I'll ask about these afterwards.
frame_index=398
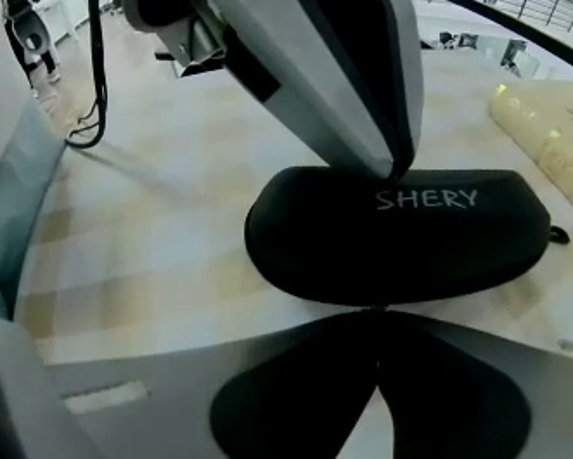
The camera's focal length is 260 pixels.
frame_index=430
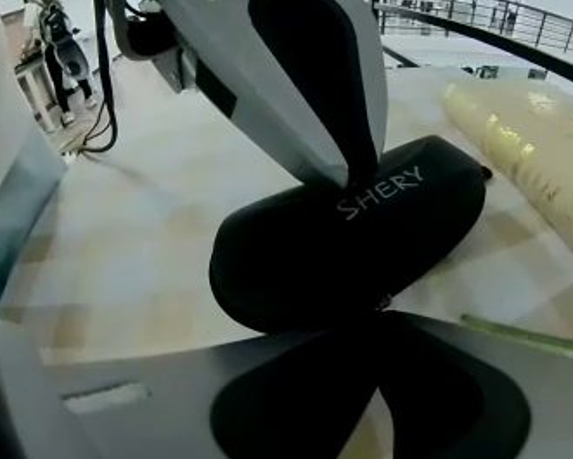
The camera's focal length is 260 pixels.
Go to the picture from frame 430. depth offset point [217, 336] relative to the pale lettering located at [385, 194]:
3.8 cm.
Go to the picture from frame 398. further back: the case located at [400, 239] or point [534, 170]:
Point [534, 170].
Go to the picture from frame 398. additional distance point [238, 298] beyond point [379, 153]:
6.1 cm.
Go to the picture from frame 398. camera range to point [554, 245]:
12.1 cm.
